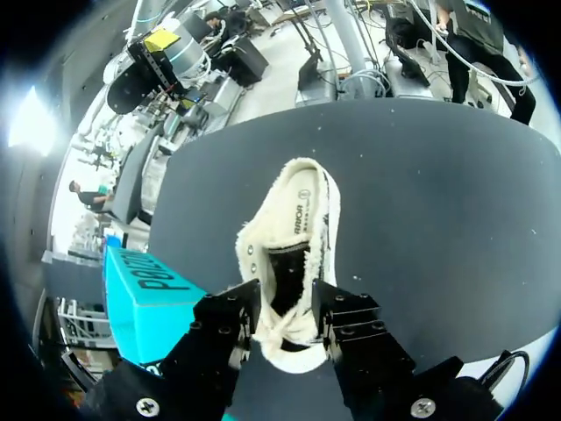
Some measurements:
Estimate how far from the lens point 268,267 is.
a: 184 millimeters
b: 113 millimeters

a: 184 millimeters

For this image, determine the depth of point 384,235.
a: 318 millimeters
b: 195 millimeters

b: 195 millimeters

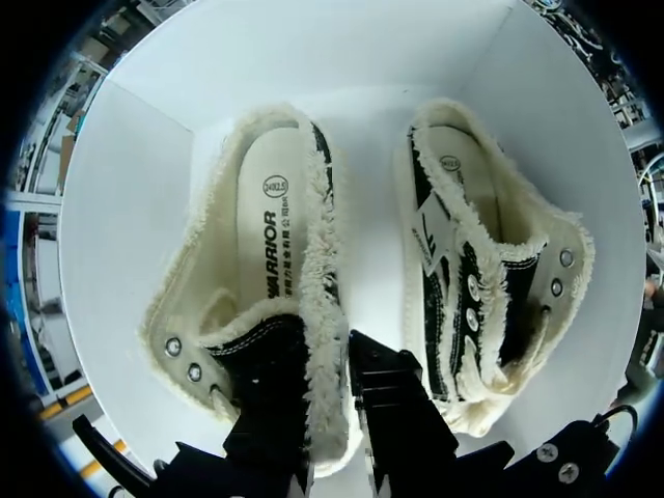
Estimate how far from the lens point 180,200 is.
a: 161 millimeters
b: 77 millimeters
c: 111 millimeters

a: 161 millimeters

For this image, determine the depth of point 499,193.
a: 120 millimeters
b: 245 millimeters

a: 120 millimeters

